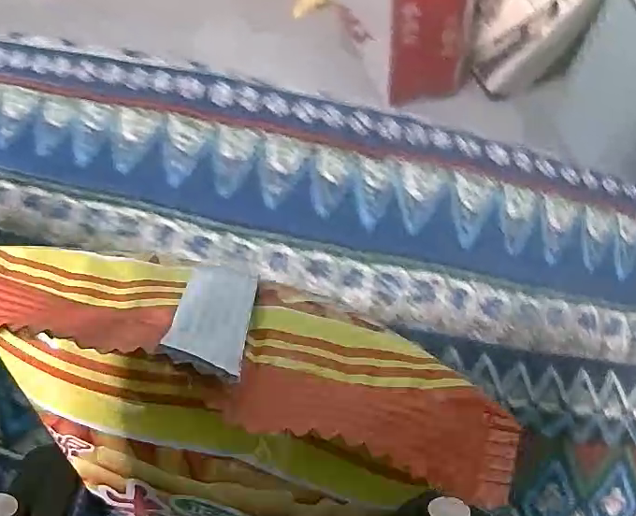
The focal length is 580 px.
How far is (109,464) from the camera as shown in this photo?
7.5 centimetres

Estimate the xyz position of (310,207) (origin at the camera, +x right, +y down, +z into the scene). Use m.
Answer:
(-0.003, -0.024, 0.273)

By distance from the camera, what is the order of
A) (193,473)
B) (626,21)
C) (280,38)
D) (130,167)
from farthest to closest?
(280,38) > (626,21) > (130,167) > (193,473)

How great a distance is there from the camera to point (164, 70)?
27.4 centimetres

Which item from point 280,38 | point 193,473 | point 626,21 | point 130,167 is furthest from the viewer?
point 280,38

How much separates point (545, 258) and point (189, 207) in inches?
7.03

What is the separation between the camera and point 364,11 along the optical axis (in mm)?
621

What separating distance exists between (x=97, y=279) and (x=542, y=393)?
0.24 metres

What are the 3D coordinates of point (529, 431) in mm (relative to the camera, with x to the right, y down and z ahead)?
(104, 82, 257)

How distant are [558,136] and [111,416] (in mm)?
838

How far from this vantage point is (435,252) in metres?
0.27

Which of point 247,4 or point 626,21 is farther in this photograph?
point 247,4

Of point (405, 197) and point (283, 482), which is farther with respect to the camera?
point (405, 197)

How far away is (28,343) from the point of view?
0.223ft

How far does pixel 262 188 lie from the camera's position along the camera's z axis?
10.74 inches

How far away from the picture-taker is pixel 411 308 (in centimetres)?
26.9

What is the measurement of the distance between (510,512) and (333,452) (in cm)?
20.9

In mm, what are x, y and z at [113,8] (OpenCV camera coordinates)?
(-298, -381, 777)

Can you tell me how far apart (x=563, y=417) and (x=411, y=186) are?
0.14 meters

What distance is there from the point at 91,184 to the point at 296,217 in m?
0.10

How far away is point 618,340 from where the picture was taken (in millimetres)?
273

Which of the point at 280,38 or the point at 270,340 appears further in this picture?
the point at 280,38

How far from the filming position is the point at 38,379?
0.07 m
